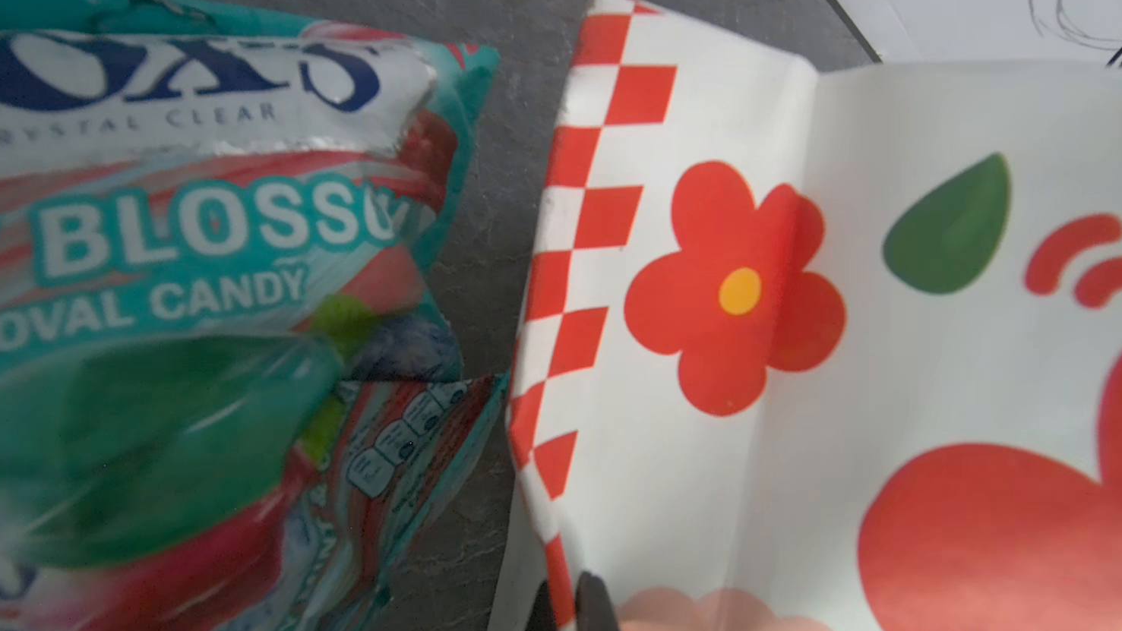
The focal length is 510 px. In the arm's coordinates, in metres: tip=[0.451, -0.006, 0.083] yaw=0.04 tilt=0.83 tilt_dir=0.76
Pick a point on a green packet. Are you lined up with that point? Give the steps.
Green packet: at (169, 420)
Going straight down, the gripper lands at: (413, 495)
Gap right in the picture ≈ -0.060 m
Gap up in the picture ≈ 0.034 m
Picture right, in the arm's axes = (cos(yaw), sin(yaw)) = (cos(0.04), sin(0.04)) = (0.999, 0.040)
Picture up, in the arm's axes = (-sin(yaw), cos(yaw)) = (-0.040, 0.999)
Move = gap right · picture right + gap up · picture up = -0.060 · (0.999, 0.040) + 0.034 · (-0.040, 0.999) = (-0.061, 0.032) m
Target = tip + move = (0.451, -0.006) + (-0.061, 0.032) = (0.390, 0.026) m
Distance to move = √((-0.061)² + 0.032²) = 0.069 m
Lined up (within 0.02 m)? 0.069 ≥ 0.02, so no
